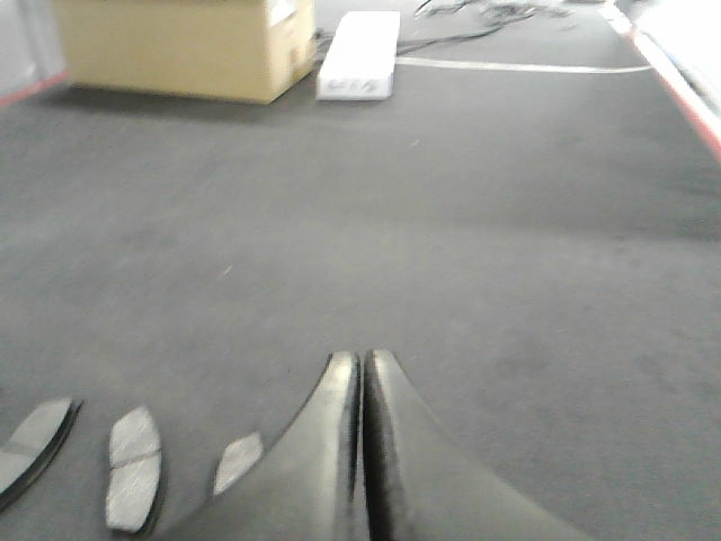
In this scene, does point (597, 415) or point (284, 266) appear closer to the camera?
point (597, 415)

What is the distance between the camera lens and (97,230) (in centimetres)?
69.0

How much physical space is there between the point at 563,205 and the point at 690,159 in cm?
26.7

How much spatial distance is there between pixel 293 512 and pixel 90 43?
4.110 ft

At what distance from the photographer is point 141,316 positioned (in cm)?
54.8

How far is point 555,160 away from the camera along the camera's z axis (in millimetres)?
842

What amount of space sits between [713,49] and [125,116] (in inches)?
43.29

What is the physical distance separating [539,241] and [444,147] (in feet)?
0.972

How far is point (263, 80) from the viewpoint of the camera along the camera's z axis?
41.63 inches

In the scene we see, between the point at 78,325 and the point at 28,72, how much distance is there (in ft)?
3.115

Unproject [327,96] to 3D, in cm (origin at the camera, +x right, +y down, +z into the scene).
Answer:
(-5.9, -30.9, 109.9)

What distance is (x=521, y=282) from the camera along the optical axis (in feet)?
1.917

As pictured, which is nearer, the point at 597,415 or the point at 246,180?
the point at 597,415

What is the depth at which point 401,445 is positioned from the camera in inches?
3.34

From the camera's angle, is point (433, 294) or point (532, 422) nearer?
point (532, 422)

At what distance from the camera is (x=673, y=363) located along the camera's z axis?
483mm

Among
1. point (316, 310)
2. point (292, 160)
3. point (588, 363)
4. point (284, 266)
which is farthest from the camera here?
point (292, 160)

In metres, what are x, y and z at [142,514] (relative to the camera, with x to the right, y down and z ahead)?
(-0.139, 0.168, 0.366)

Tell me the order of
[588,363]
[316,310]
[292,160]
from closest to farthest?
[588,363] < [316,310] < [292,160]

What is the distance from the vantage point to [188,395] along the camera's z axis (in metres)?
0.463

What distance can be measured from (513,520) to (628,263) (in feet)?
2.007

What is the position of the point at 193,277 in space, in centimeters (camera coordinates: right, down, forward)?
(-17.5, 2.6, 60.1)

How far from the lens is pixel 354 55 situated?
1.174 meters
